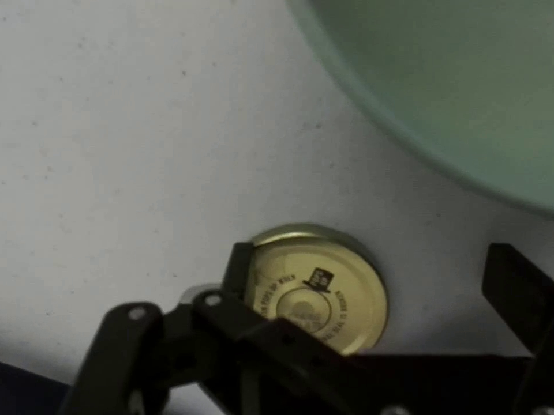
So which is further, the yellowish lid at x=322, y=288 or the point at x=543, y=67?
yellowish lid at x=322, y=288
depth check: the point at x=532, y=256 beyond the point at x=202, y=338? Return a boolean.
True
Which is nearest the camera out of the point at x=246, y=202 and the point at x=215, y=314?
point at x=215, y=314
Next: the point at x=464, y=42 or the point at x=86, y=296, which is closer to the camera?
point at x=464, y=42
